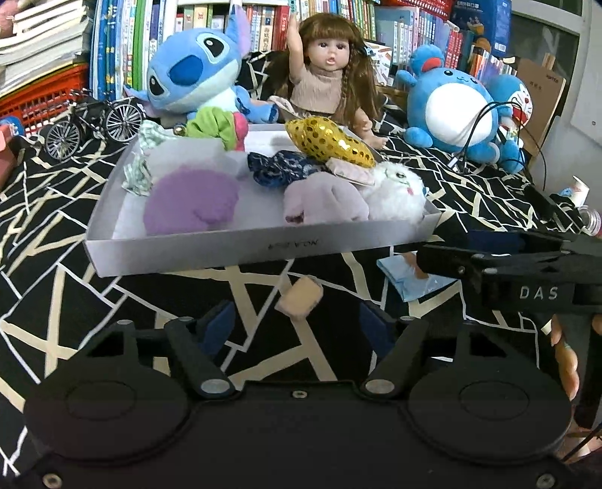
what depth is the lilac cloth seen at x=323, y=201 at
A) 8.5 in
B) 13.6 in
A
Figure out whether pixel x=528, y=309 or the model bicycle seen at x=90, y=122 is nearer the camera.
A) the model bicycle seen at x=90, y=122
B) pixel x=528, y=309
B
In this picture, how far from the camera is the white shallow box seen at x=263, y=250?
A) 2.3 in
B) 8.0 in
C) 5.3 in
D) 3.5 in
B
